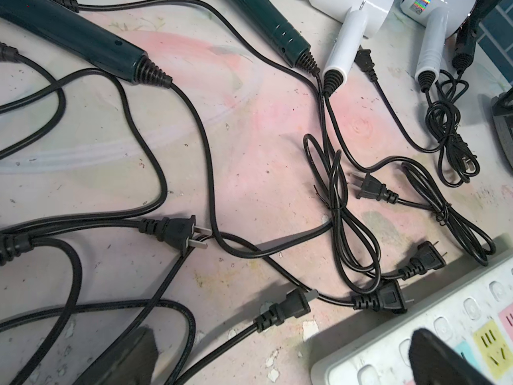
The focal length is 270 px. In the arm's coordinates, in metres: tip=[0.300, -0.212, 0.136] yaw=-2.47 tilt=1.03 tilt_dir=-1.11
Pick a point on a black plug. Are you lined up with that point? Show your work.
Black plug: at (293, 307)
Where the gripper would land if it went straight down: (231, 336)
Offset right in the picture ≈ 0.041 m
Offset up in the picture ≈ 0.017 m
Picture right, in the arm's axes = (cos(yaw), sin(yaw)) = (cos(-2.47), sin(-2.47)) = (-0.783, -0.622)
Picture up, in the arm's axes = (-sin(yaw), cos(yaw)) = (0.622, -0.783)
Move = offset right × picture right + offset up × picture up = 0.041 × (-0.783, -0.622) + 0.017 × (0.622, -0.783) = (-0.022, -0.039) m
Goal = tip + move = (0.300, -0.212) + (-0.022, -0.039) = (0.278, -0.251) m
Distance to move = √((-0.022)² + (-0.039)²) = 0.045 m
Lined up (within 0.02 m)? 0.045 ≥ 0.02, so no
